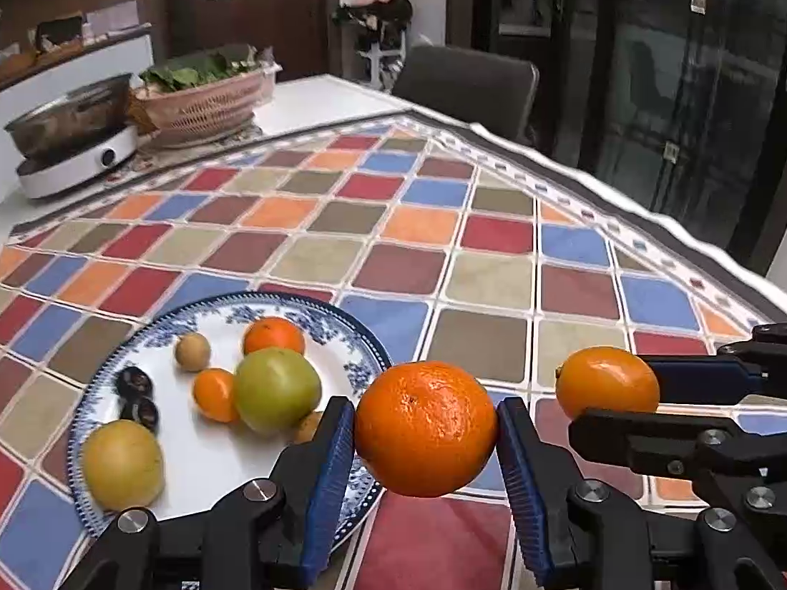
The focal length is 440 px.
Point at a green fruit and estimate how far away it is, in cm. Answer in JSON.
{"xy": [277, 387], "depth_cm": 21.0}
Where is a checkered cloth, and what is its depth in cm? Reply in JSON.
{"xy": [487, 275], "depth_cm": 35.9}
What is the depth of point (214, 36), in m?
1.76
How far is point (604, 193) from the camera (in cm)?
49.8
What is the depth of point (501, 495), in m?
0.21
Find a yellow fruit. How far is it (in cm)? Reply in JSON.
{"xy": [121, 463], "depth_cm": 16.6}
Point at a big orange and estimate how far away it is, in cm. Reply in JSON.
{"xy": [426, 428], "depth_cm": 10.9}
